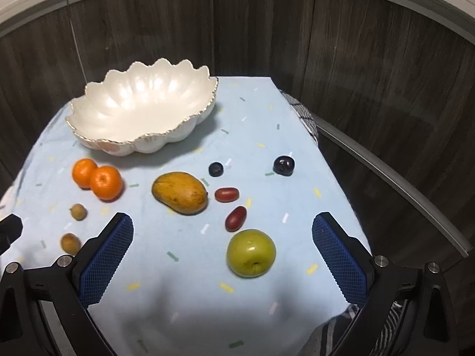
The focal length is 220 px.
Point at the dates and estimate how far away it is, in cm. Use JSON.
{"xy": [236, 218], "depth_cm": 23.9}
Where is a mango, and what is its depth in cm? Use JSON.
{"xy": [180, 192], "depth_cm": 24.6}
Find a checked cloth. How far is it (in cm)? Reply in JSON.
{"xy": [301, 111], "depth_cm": 42.2}
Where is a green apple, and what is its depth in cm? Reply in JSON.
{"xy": [251, 253], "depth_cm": 18.2}
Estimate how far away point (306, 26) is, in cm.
39.6
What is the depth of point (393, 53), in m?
0.265
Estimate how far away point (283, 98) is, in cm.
43.7
